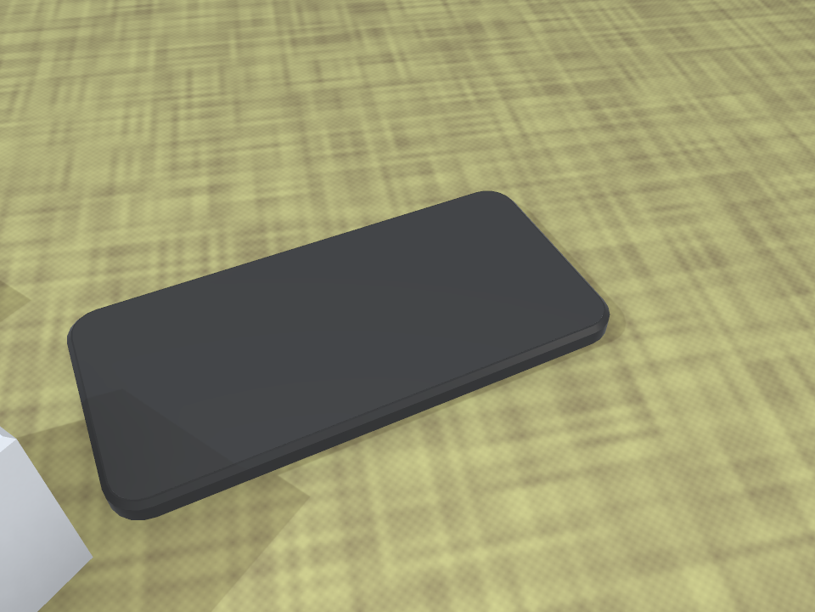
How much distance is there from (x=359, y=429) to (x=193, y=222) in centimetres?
10.9

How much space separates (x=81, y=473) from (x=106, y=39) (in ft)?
0.779

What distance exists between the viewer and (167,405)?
0.205 m

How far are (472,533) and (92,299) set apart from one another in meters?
0.140

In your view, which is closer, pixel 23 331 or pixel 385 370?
pixel 385 370

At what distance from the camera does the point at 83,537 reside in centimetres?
18.8

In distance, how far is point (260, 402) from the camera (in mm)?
206

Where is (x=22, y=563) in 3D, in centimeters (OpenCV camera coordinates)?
(-8.2, 5.4, 16.3)

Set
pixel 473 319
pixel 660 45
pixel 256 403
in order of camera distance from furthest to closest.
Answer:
pixel 660 45, pixel 473 319, pixel 256 403

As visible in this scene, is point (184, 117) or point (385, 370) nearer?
point (385, 370)

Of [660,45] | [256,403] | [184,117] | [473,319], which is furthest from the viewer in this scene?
[660,45]

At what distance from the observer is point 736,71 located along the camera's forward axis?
342 millimetres

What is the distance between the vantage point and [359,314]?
0.228 m

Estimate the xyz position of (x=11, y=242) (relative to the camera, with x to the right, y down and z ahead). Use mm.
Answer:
(-135, -22, 262)

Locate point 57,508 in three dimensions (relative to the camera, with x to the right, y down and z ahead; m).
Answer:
(-0.075, 0.043, 0.165)

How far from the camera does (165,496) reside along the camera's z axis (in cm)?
18.8

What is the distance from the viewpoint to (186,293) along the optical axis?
0.767ft

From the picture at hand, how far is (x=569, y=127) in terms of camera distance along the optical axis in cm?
31.1

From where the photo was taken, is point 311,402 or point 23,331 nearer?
point 311,402

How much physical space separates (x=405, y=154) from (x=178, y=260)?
0.097 meters

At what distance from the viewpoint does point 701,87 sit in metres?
0.332

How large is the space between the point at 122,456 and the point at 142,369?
28mm

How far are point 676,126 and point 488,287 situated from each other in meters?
0.132
